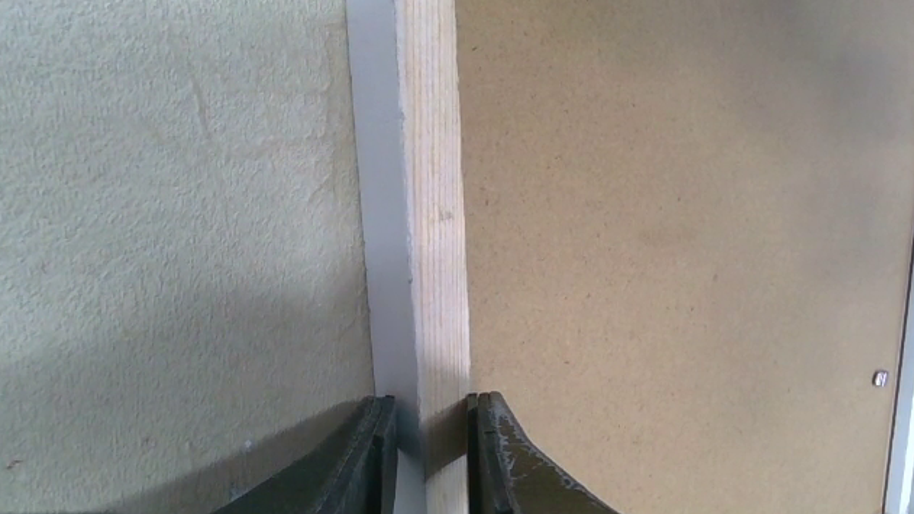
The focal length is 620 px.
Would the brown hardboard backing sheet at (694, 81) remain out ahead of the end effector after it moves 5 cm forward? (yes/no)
Yes.

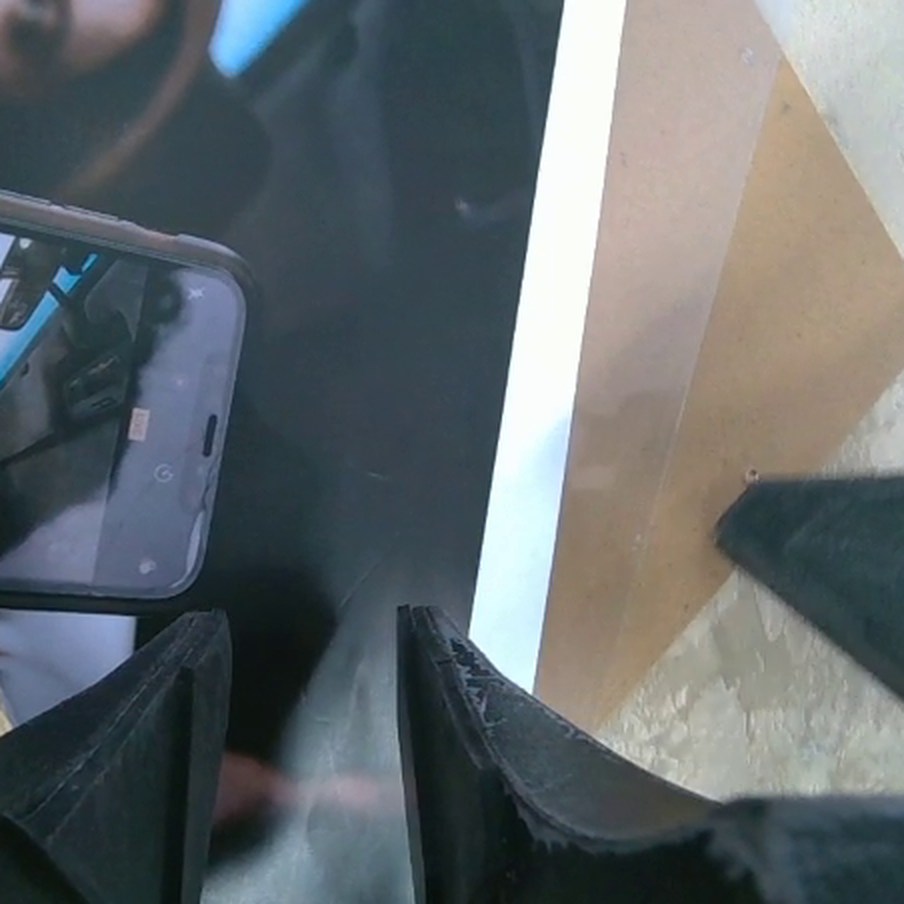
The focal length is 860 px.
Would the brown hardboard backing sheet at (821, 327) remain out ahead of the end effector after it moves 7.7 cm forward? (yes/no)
Yes.

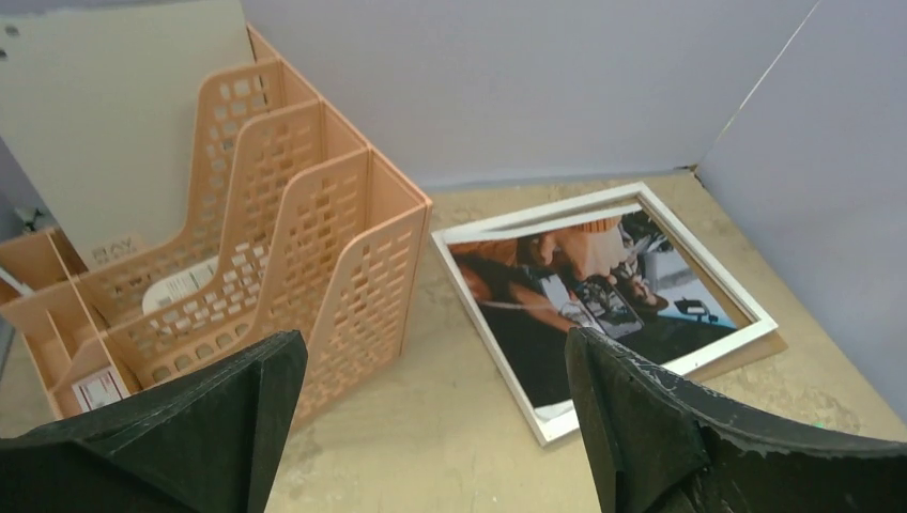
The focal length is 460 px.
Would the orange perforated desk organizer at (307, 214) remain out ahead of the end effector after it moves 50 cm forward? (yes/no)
No.

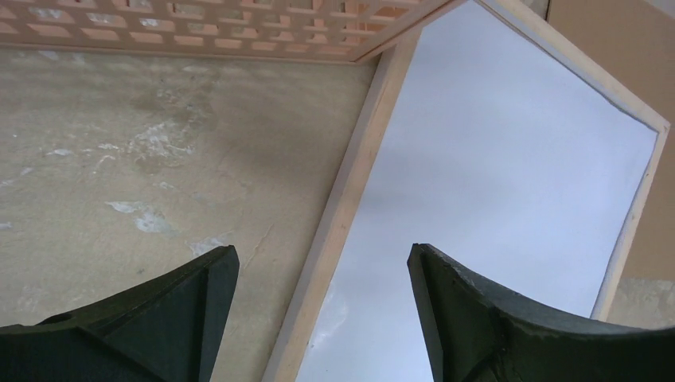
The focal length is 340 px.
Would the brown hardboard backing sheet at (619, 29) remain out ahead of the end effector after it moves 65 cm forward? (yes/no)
No.

